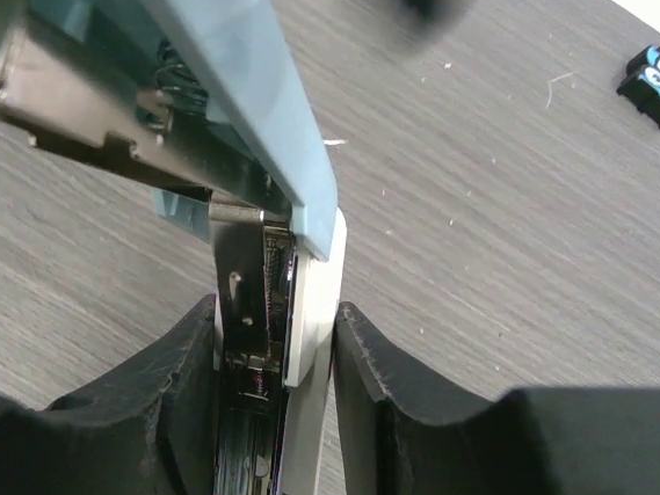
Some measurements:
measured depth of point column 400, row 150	29.9 cm
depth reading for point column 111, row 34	5.4 cm
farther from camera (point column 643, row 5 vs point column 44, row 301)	point column 643, row 5
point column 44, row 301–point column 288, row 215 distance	14.2 cm
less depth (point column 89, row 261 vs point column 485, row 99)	point column 89, row 261
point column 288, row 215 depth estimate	10.3 cm
